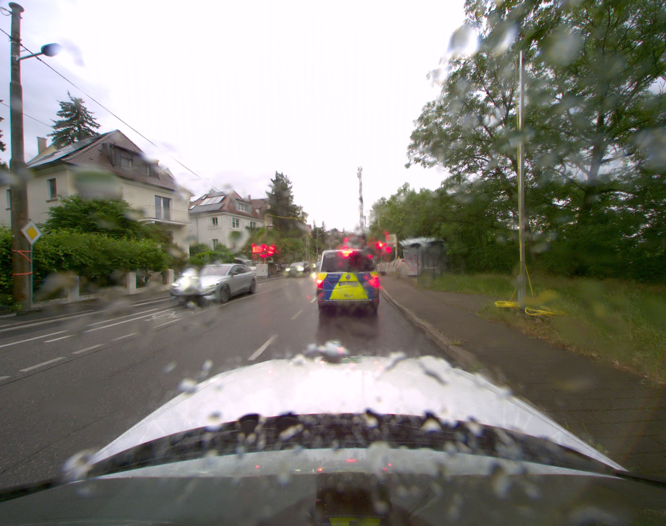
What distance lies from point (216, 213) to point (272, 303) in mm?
29542

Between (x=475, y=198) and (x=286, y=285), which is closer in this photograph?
(x=475, y=198)

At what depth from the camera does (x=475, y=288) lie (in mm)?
10686

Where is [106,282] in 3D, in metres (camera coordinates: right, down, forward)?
(-10.16, 0.90, 10.96)

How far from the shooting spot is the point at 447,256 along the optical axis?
22.1 meters

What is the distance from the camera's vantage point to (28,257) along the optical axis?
25.8 feet

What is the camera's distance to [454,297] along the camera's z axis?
960 cm

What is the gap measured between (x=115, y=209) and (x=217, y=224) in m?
20.6

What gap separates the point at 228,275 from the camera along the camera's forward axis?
408 inches

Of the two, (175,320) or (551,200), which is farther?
(551,200)

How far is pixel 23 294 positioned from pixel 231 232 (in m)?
28.8

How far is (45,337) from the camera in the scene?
5.24 meters

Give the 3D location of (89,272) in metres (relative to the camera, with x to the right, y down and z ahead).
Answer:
(-10.01, 0.43, 10.06)

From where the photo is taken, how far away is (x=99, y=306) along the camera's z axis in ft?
28.4

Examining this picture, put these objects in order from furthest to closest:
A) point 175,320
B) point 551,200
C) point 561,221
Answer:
1. point 561,221
2. point 551,200
3. point 175,320

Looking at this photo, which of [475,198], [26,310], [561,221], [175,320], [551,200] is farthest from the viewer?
[561,221]

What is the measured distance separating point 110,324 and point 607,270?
18.3m

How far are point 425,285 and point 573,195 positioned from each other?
9.02 m

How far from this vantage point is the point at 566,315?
14.3 feet

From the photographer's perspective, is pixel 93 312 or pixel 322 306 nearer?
pixel 322 306

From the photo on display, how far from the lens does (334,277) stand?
7148mm

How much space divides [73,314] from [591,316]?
12.9 meters

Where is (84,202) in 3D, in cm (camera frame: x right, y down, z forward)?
(-1430, -328, 1405)
